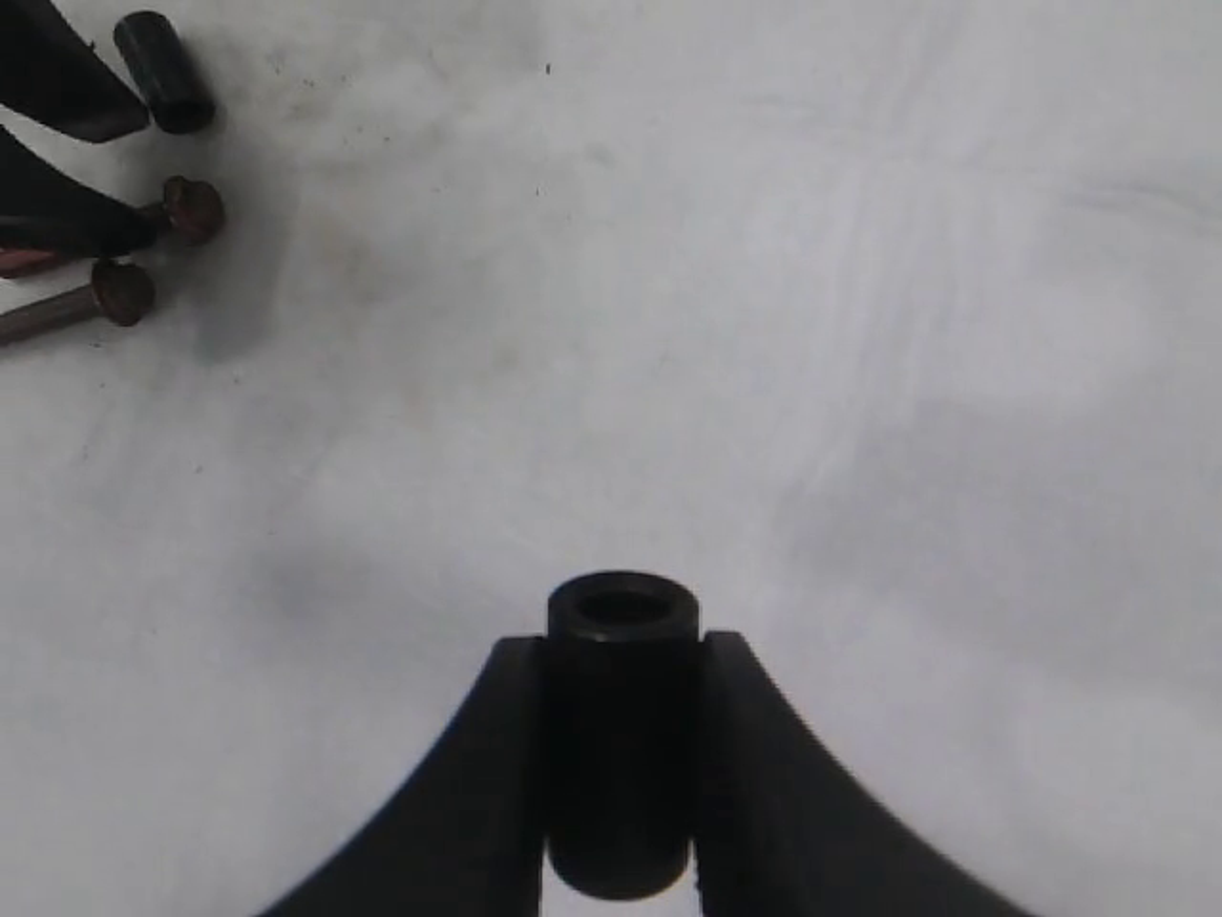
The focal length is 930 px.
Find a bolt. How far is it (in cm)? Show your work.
Location: (121, 295)
Edges: (18, 308), (154, 287)
Size in the image = √((154 - 18)² + (308 - 287)²) = 138 px
Real size ≈ 4.2 cm
Depth = focal length × real size / size in the image = 930 × 4.2 / 138 = 28.3 cm
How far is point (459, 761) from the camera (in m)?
0.086
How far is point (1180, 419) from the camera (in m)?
0.244
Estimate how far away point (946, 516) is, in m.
0.249
